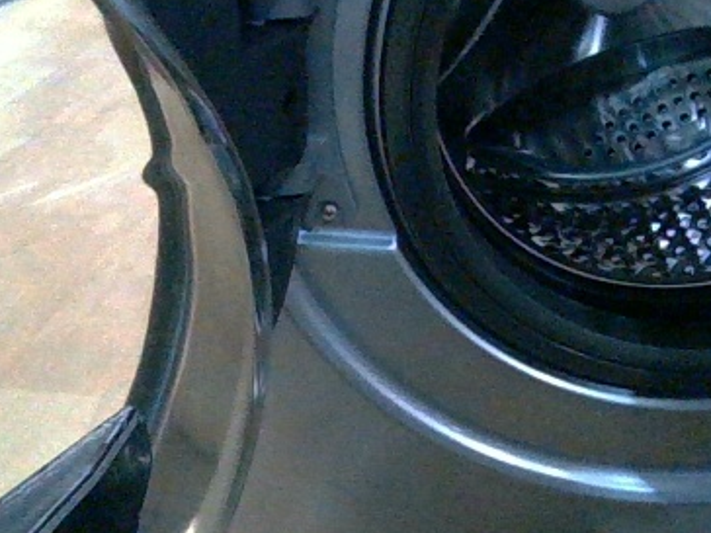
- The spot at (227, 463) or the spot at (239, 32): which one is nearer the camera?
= spot at (227, 463)
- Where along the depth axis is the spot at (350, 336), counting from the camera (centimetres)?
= 46.1
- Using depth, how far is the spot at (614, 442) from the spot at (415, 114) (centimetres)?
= 25.2
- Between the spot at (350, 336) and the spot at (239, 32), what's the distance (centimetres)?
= 20.7
